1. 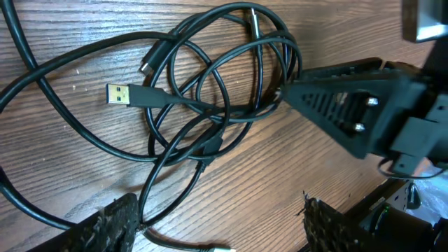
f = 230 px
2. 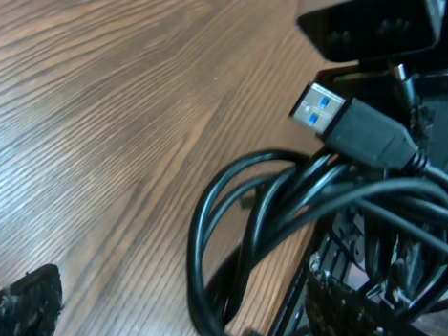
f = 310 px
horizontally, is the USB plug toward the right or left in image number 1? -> left
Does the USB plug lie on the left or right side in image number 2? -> right
